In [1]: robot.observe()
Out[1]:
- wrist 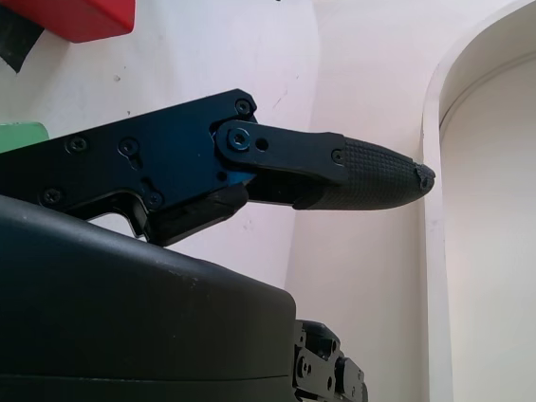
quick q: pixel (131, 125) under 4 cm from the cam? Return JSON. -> {"estimate": false}
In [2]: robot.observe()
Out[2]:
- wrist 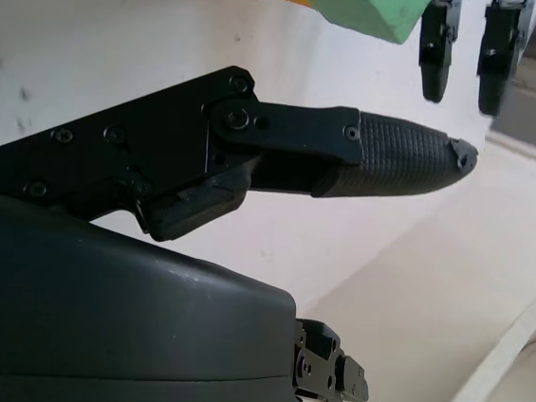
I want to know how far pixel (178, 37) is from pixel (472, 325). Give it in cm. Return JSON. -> {"estimate_cm": 73.5}
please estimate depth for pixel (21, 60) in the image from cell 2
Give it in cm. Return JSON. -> {"estimate_cm": 20.7}
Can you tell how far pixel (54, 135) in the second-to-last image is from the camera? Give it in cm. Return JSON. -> {"estimate_cm": 21.7}
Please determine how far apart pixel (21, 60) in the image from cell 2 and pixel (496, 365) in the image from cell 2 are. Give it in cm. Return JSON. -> {"estimate_cm": 83.7}
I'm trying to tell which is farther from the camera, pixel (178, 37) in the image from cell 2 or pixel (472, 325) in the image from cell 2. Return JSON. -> {"estimate": "pixel (472, 325) in the image from cell 2"}
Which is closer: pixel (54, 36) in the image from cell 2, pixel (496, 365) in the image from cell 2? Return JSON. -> {"estimate": "pixel (54, 36) in the image from cell 2"}
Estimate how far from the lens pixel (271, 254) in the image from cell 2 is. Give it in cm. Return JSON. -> {"estimate_cm": 49.5}
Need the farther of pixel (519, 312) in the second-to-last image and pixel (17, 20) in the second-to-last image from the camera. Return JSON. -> {"estimate": "pixel (519, 312) in the second-to-last image"}
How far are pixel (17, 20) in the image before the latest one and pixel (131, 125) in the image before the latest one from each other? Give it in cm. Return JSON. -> {"estimate_cm": 16.9}
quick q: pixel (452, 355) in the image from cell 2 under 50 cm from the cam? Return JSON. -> {"estimate": false}
